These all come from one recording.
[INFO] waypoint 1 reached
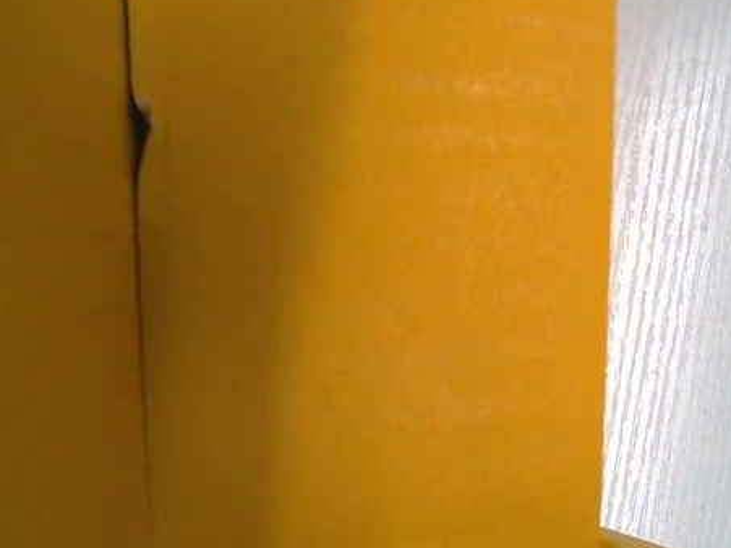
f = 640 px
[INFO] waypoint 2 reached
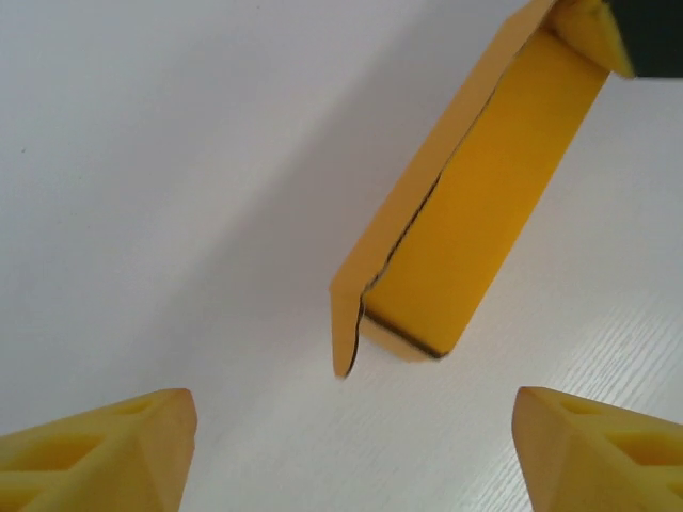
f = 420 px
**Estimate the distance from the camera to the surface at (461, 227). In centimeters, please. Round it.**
15

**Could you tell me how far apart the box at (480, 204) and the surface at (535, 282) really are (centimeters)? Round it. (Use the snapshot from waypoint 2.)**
13

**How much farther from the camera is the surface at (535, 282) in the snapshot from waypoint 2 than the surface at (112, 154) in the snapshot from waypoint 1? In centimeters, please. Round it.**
20

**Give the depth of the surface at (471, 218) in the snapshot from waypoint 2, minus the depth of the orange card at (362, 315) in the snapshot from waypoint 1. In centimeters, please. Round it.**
10

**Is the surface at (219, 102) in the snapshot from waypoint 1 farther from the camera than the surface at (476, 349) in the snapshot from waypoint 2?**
no

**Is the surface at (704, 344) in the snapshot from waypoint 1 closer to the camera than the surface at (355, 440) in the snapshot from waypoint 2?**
yes

